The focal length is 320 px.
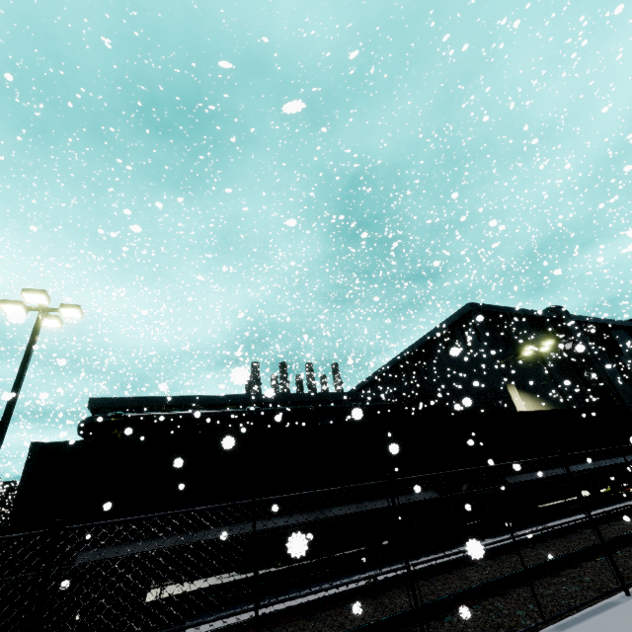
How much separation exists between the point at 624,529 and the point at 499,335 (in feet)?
74.7

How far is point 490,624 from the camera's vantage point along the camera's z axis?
189 inches

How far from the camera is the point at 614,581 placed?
5.75 m

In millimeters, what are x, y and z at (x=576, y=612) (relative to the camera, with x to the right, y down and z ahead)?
(4037, 4604, 4902)

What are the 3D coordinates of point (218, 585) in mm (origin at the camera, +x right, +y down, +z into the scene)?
(-2859, 7910, 9289)

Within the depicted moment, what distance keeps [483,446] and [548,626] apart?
27.8ft

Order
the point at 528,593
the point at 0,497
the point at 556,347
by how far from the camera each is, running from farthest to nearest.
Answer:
the point at 0,497
the point at 556,347
the point at 528,593

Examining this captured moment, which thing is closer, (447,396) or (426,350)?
(447,396)

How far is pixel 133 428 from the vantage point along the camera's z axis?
23891mm

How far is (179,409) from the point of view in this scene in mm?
25656

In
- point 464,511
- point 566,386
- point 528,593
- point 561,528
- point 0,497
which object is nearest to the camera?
point 528,593

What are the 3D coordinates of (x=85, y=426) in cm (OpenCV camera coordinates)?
(-1602, 765, 2195)

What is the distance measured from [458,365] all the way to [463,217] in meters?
24.9

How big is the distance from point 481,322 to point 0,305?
31969 mm

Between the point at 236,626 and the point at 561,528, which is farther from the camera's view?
the point at 561,528

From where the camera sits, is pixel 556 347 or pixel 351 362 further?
pixel 556 347

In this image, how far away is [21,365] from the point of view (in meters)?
11.0

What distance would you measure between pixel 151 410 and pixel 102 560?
19.9 m

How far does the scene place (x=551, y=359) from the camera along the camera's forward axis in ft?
101

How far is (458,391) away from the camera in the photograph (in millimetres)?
30891

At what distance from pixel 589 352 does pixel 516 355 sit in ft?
26.1

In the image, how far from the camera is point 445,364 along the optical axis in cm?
3262

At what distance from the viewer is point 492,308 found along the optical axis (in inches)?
1178
